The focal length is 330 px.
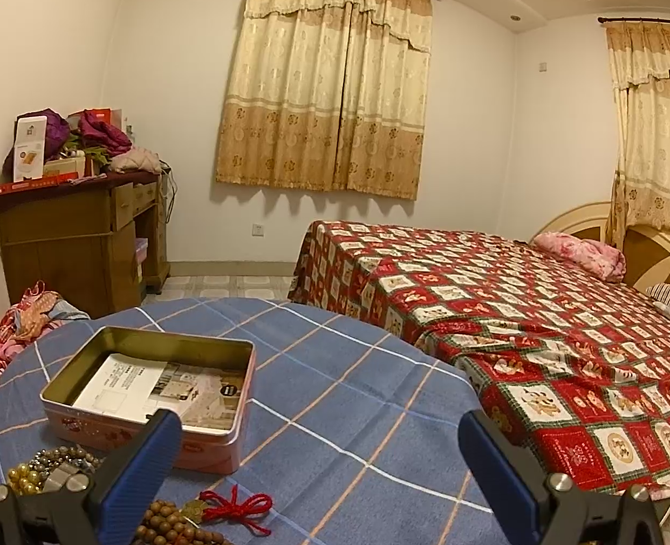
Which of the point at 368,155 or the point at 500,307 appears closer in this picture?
the point at 500,307

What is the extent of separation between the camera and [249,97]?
199.5cm

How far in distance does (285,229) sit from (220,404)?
7.239ft

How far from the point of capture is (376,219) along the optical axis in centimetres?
262.3

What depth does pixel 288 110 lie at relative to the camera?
2096mm

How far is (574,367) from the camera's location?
441 mm

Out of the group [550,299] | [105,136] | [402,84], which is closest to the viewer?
[550,299]

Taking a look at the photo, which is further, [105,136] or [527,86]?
[527,86]

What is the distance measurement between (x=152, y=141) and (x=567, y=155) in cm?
308.7

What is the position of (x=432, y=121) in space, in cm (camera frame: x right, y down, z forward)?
(79.9, -125.6, 244.1)

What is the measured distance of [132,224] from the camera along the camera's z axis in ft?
4.264

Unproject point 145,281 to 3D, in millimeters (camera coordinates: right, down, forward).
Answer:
(-1201, 25, 1861)

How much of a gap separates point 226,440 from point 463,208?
9.656ft

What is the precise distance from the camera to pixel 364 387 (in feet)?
1.228

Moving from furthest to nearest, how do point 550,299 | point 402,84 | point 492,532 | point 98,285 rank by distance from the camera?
point 402,84 → point 98,285 → point 550,299 → point 492,532

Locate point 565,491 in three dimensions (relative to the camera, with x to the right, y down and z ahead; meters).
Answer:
(0.059, 0.050, 0.053)

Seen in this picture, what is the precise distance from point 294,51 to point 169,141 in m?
1.070

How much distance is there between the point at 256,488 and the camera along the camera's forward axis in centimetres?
22.0

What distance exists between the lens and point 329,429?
0.301 m

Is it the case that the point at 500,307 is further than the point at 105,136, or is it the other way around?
the point at 105,136

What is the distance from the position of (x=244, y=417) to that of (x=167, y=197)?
2.186m

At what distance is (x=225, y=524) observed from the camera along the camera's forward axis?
0.180m

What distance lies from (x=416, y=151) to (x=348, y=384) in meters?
2.407
